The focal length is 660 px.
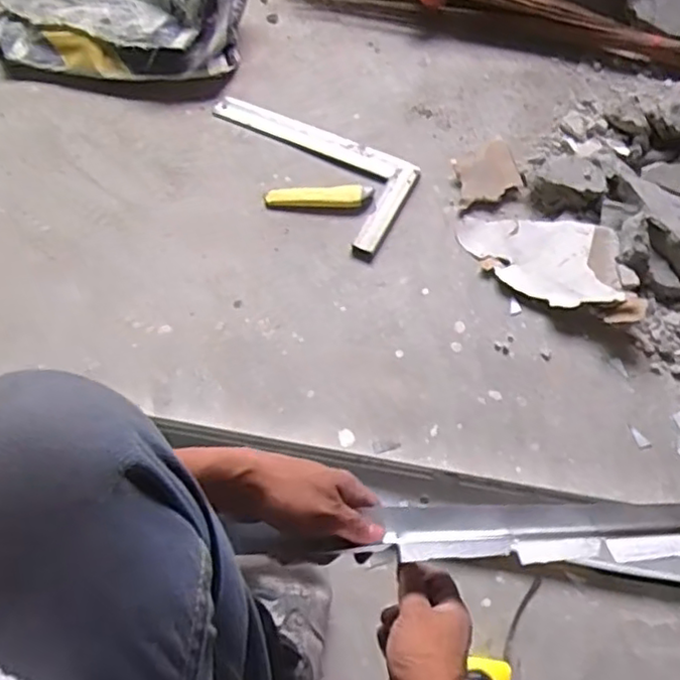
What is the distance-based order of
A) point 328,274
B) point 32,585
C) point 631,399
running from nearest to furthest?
point 32,585, point 631,399, point 328,274

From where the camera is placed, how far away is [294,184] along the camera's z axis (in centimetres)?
99.8

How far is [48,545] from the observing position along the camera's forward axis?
0.993 ft

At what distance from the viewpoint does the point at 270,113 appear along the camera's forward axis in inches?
41.26

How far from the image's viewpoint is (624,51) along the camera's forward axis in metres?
1.006

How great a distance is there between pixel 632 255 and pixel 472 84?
406 millimetres

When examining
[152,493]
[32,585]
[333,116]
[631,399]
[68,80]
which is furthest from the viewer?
[68,80]

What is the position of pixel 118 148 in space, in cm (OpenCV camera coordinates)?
(-34.6, -30.7, 107.4)

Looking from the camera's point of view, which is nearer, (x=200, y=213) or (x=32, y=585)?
(x=32, y=585)

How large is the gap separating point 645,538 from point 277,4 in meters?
1.046

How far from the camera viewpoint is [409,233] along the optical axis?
0.937m

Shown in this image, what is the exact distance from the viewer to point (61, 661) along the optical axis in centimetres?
30.4

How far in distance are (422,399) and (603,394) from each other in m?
0.232

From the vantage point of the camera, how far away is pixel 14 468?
1.007 ft

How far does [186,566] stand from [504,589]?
50.3cm

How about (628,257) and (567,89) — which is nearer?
(628,257)

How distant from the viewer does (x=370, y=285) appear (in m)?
0.913

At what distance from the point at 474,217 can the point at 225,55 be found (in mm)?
498

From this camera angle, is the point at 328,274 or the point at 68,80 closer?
the point at 328,274

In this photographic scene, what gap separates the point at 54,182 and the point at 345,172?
0.447 m

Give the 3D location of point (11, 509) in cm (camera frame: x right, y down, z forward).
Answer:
(-13.5, 6.9, 30.1)

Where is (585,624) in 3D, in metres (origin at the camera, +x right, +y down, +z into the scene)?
(0.270, 0.307, 0.719)

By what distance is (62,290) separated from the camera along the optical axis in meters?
0.965
